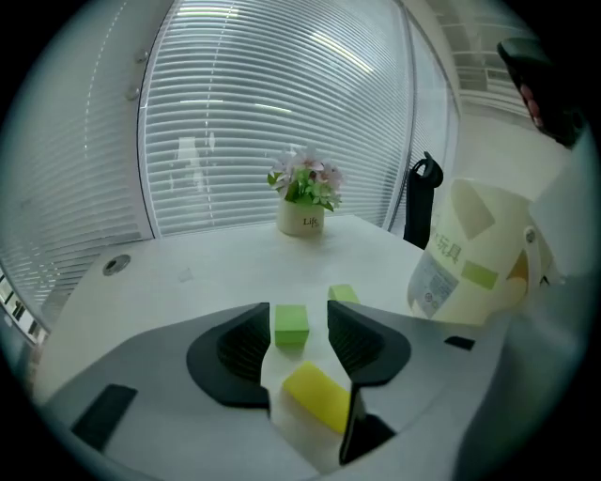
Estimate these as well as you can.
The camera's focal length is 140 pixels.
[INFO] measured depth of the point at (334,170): 27.6 cm
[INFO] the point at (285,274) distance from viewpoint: 22.1 cm
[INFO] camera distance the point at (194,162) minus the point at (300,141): -10.1 cm
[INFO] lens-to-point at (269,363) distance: 10.6 cm
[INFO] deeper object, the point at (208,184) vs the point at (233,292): The point at (208,184)
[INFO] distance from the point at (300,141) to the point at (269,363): 46.0 cm
